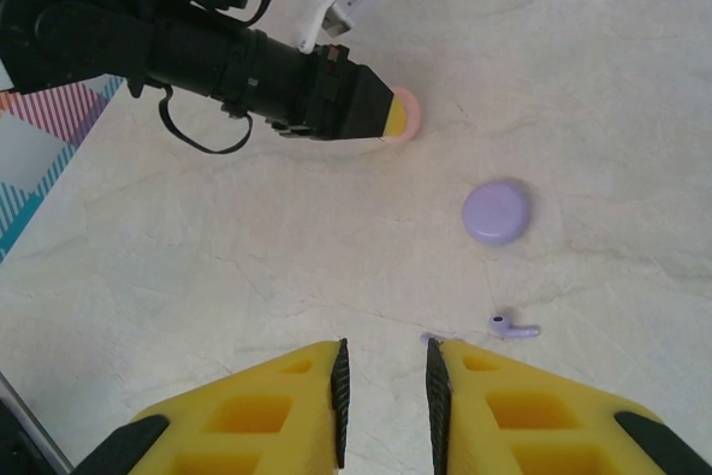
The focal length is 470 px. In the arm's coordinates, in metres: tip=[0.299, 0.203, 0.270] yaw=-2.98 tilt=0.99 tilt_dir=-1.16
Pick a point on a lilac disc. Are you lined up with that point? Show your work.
Lilac disc: at (496, 211)
Where the gripper would land if lowered vertically: (532, 413)
Error right in the image ≈ -0.002 m
Error up in the image ≈ 0.135 m
Image right, in the arm's axes = (cos(yaw), sin(yaw)) = (cos(-2.98), sin(-2.98)) = (-0.987, -0.161)
Image up, in the arm's axes = (-sin(yaw), cos(yaw)) = (0.161, -0.987)
Move = error right × image right + error up × image up = -0.002 × (-0.987, -0.161) + 0.135 × (0.161, -0.987) = (0.024, -0.133) m
Target = tip + move = (0.299, 0.203) + (0.024, -0.133) = (0.323, 0.070) m
Distance to move = √(0.024² + (-0.133)²) = 0.135 m
Lined up (within 0.02 m)? 0.135 ≥ 0.02, so no
